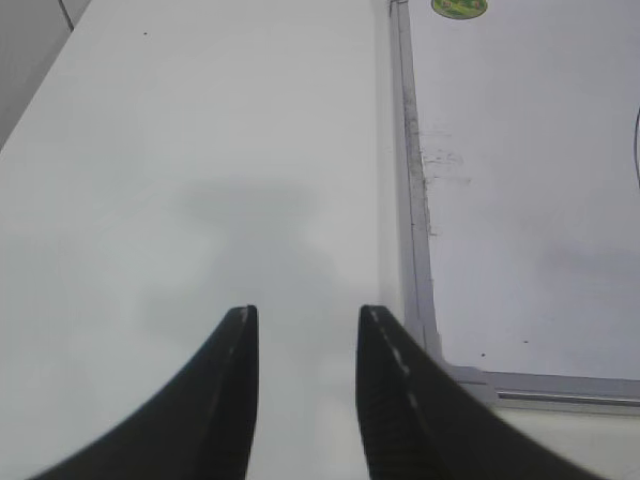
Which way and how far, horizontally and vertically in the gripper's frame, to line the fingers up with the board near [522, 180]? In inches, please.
6.4 inches to the right; 1.9 inches down
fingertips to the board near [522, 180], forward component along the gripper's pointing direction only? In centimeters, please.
27.5 centimeters
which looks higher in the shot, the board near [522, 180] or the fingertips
the board near [522, 180]
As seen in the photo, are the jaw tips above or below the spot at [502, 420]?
above
